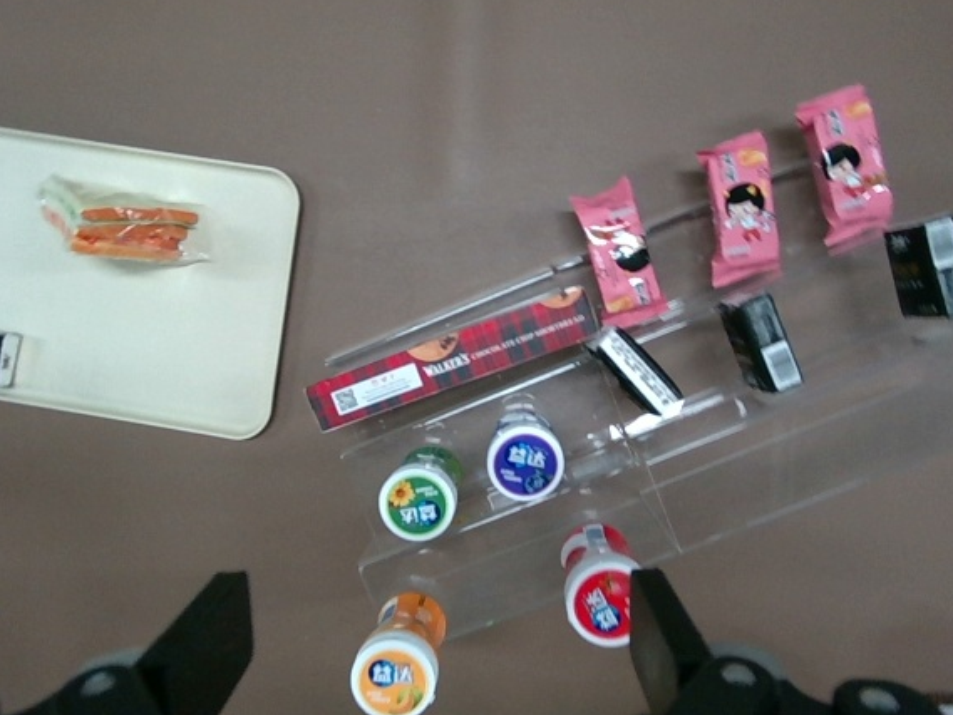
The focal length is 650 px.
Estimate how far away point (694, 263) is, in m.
0.608
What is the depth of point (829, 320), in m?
0.604
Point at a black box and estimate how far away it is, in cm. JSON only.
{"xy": [927, 260], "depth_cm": 46.4}
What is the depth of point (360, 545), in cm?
64.0
